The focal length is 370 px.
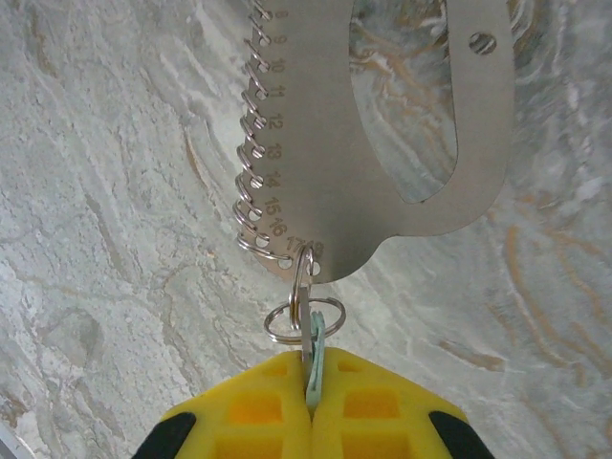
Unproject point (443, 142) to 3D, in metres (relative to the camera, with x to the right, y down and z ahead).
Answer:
(0.050, -0.032, 0.136)

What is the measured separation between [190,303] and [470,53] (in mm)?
149

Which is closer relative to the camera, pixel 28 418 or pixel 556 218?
pixel 556 218

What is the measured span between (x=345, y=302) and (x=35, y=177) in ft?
0.535

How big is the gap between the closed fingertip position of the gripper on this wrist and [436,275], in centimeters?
6.9

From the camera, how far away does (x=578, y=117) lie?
12.5 cm

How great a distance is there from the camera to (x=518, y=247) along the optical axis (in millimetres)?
133

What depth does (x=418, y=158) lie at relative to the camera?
0.456 feet

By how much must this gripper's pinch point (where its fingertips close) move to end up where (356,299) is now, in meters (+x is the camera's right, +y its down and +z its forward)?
(0.018, -0.008, 0.055)

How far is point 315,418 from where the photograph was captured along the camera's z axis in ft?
0.205

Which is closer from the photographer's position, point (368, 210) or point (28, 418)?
point (368, 210)

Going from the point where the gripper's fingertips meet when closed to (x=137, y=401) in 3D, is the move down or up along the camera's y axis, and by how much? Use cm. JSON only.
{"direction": "down", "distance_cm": 4.6}

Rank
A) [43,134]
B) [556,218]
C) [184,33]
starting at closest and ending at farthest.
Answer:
[556,218] → [184,33] → [43,134]

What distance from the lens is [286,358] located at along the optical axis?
8.7 centimetres

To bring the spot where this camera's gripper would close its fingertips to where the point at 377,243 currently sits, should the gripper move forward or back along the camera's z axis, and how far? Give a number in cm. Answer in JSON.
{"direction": "forward", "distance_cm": 4.7}

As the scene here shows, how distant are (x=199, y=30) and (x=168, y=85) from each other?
0.087 feet

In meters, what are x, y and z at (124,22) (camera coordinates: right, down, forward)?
(-0.082, -0.093, 0.165)

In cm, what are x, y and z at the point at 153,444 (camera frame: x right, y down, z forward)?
(-2.3, 3.3, 5.6)

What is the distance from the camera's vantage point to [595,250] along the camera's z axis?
0.416 ft

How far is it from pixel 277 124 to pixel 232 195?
37 millimetres

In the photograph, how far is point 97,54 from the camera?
0.170 m

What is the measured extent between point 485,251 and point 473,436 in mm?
91

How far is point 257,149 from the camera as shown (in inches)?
5.64

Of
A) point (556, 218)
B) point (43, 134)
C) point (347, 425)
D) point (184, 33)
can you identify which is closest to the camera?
point (347, 425)

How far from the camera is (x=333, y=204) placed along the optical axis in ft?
0.469

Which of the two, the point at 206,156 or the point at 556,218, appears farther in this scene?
the point at 206,156
